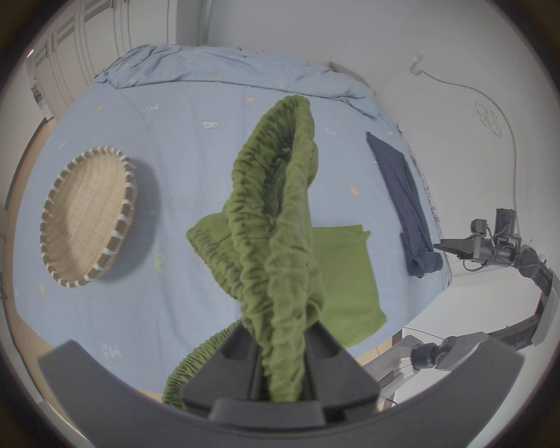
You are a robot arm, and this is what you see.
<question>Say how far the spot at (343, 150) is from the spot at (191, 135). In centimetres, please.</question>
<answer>Roughly 47.0 centimetres in a straight line.</answer>
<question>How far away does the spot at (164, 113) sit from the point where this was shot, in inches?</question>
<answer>I'd estimate 12.2 inches.</answer>
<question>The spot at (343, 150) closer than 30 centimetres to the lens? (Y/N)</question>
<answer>N</answer>
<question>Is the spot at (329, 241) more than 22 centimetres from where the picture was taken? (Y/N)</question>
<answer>Y</answer>
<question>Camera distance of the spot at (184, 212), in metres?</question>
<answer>0.264 metres.</answer>
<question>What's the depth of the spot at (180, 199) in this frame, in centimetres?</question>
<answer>Depth: 26.8 centimetres.</answer>
